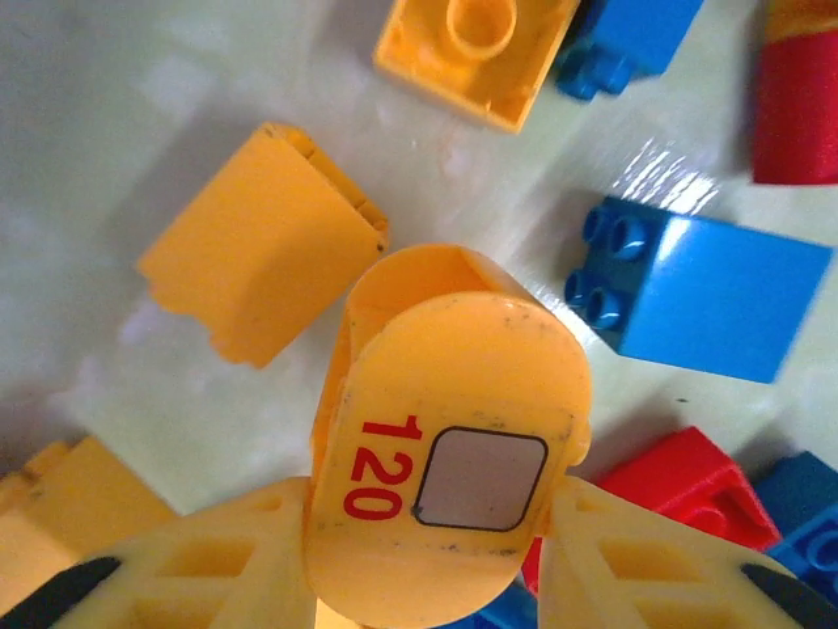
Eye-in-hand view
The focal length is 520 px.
Is a rightward sweep from the image centre the one that risks meeting the larger blue brick at (697, 294)? Answer in JSON. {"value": "yes"}
The shiny blue plastic brick at (626, 39) would linger in the frame longest under a pan in which direction, right or left? Answer in JSON. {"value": "right"}
